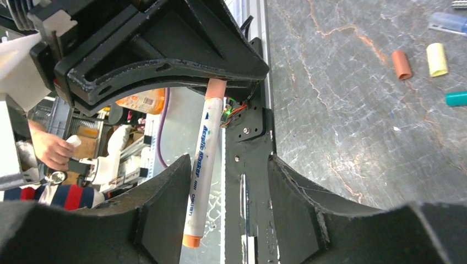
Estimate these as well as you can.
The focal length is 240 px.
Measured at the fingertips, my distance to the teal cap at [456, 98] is 21.3 centimeters.
